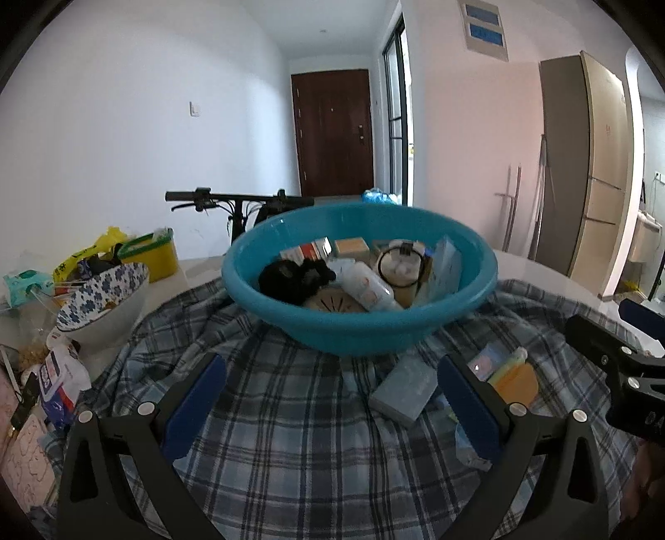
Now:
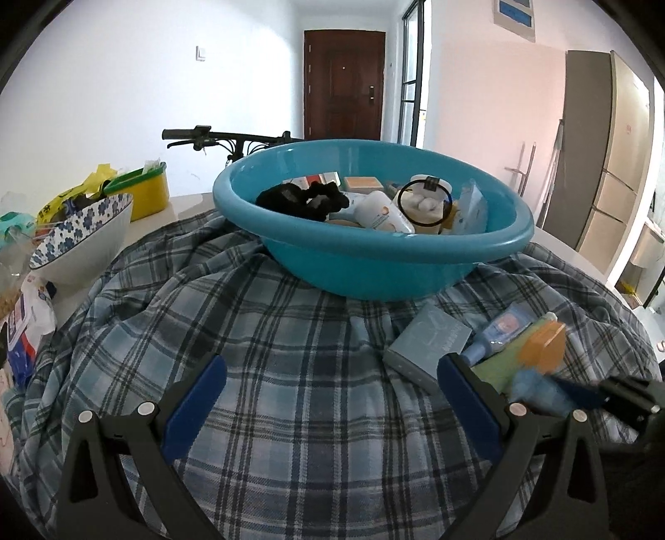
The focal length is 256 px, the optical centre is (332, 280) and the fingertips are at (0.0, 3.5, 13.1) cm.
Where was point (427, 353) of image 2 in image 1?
[403, 397]
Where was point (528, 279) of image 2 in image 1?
[500, 320]
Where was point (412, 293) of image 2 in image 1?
[391, 349]
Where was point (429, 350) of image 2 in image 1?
[405, 395]
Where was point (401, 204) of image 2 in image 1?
[381, 270]
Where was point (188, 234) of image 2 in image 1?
[202, 304]
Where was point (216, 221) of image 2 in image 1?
[225, 292]
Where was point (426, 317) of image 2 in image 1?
[403, 367]
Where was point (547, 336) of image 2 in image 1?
[517, 373]
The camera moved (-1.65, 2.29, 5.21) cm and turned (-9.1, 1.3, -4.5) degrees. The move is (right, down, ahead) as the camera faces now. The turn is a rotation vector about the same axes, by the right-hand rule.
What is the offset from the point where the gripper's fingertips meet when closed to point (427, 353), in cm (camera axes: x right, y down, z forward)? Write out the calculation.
Match in image 1: (403, 397)
Lens distortion: noticeable, but triangulation still works here
Without the rotation = (403, 397) rotated by (9.1, -1.3, 4.5) degrees = (386, 355)
Shift in x = 386 − 427 = -41 px
Pixels from centre = 386 − 332 = 54 px
Depth = (focal length × move right − pixels from centre × move ahead) / shift = (256 × (-1.65) − 54 × 5.21) / (-41) = (-422.4 − 281.34) / (-41) = -703.74 / (-41) = 17.2 cm
Right of the camera ≈ 6.9 cm
Down from the camera ≈ 5.3 cm
Offset = (right, down, depth) − fingertips = (6.9, 5.3, 17.2) − (0.0, 3.5, 13.1) = (6.9, 1.8, 4.1) cm
Between the fingers? no
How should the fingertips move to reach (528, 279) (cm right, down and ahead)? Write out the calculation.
Match in image 1: (500, 320)
Lens distortion: too large to triangulate
Estimated depth ≈ 21.3 cm
Right of the camera ≈ 20.9 cm
Down from the camera ≈ -0.1 cm
Offset = (right, down, depth) − fingertips = (20.9, -0.1, 21.3) − (0.0, 3.5, 13.1) = (20.9, -3.6, 8.2) cm
Between the fingers? no
